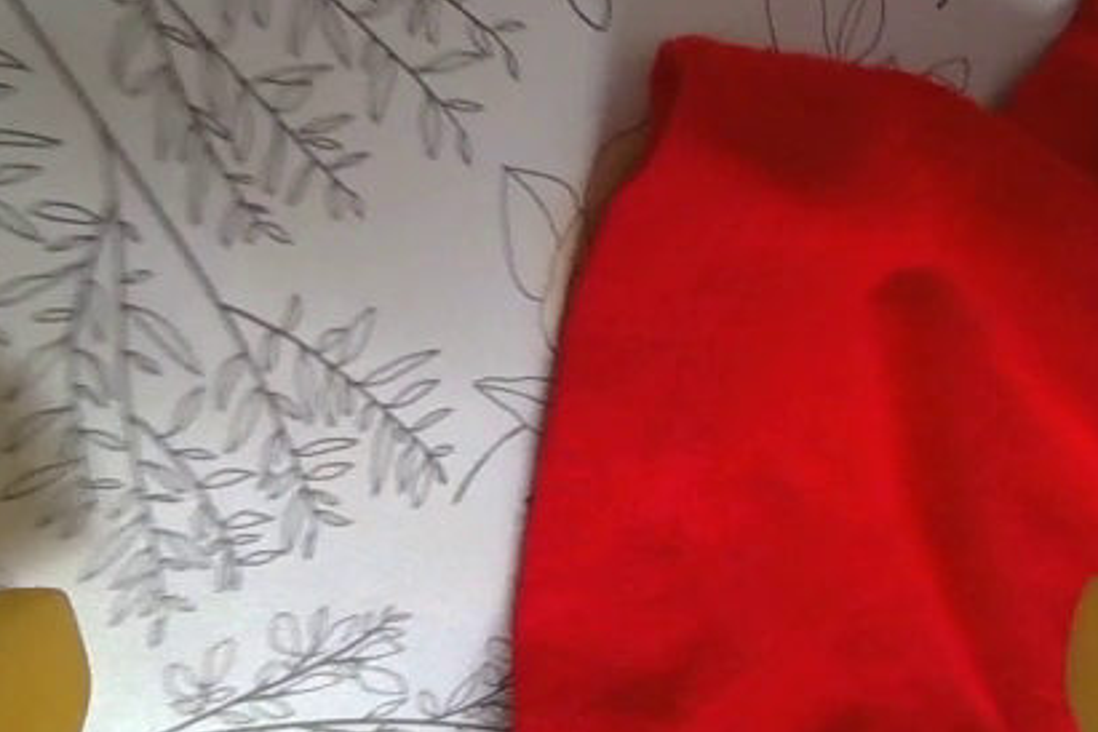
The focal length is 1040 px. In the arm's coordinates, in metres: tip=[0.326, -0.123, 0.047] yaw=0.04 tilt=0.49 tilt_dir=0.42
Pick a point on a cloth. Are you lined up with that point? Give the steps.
Cloth: at (912, 372)
Spot straight below the gripper: (454, 479)
Offset right in the picture: about 0.058 m
Offset up in the picture: about 0.006 m
Picture right, in the arm's axes = (cos(yaw), sin(yaw)) = (cos(0.04), sin(0.04)) = (0.999, 0.040)
Picture up, in the arm's axes = (-sin(yaw), cos(yaw)) = (-0.040, 0.999)
Move = offset right * picture right + offset up * picture up = 0.058 * (0.999, 0.040) + 0.006 * (-0.040, 0.999) = (0.058, 0.008) m
New position = tip + move = (0.326, -0.123) + (0.058, 0.008) = (0.384, -0.115) m
Length of the move = sqrt(0.058^2 + 0.008^2) = 0.059 m
Lined up (within 0.02 m)? 0.059 >= 0.02, so no
